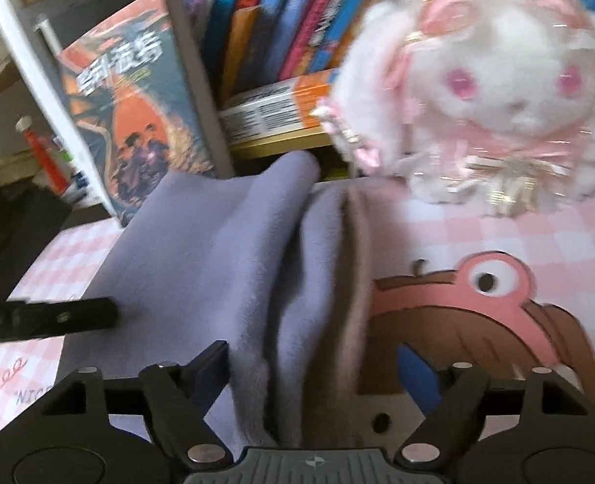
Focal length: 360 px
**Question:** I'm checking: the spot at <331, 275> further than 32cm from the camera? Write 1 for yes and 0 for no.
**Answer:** 0

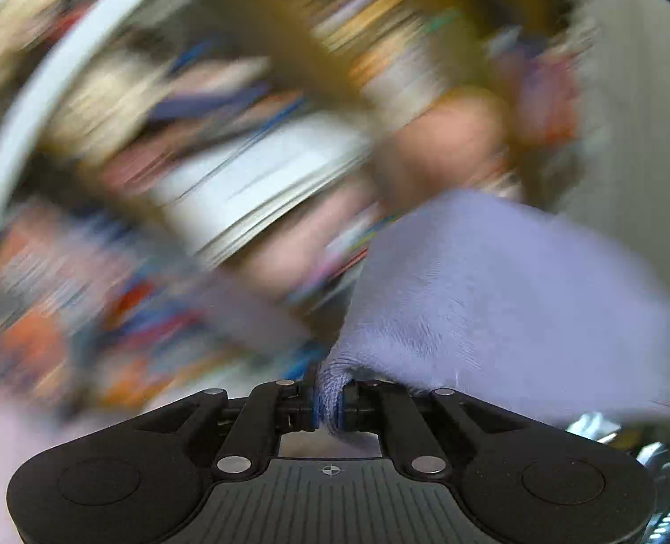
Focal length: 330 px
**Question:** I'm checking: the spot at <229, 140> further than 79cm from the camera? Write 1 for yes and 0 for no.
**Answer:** 0

